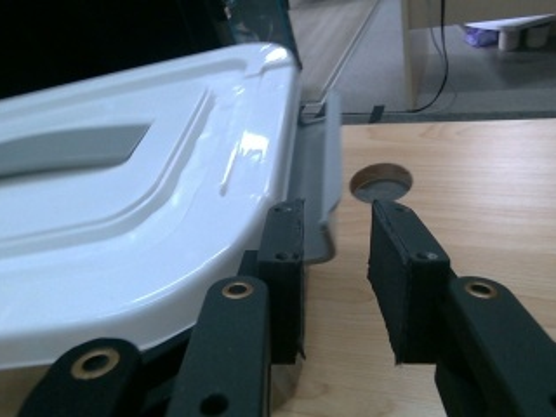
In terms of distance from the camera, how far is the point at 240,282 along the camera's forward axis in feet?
0.236

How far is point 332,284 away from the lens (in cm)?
23.6

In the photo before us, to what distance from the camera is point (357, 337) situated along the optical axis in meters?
0.205

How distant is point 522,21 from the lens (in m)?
1.602

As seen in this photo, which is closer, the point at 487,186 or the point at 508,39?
the point at 487,186

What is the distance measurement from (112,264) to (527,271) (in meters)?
0.209

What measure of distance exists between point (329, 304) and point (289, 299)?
159 millimetres

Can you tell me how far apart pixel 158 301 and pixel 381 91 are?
1.736 metres

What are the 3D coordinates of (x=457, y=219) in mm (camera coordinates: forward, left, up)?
(243, -120, -8)

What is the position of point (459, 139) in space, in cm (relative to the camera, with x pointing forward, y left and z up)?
(30.0, -15.0, 5.7)

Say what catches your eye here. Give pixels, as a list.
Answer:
- lid (113, 209)

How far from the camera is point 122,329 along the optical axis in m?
0.089

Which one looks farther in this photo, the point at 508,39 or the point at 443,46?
the point at 443,46

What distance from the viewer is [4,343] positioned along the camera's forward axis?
9.7 cm

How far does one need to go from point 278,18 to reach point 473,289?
1839 millimetres

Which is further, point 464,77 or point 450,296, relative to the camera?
point 464,77

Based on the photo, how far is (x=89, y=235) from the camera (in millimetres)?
145

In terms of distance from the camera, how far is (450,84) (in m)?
1.598
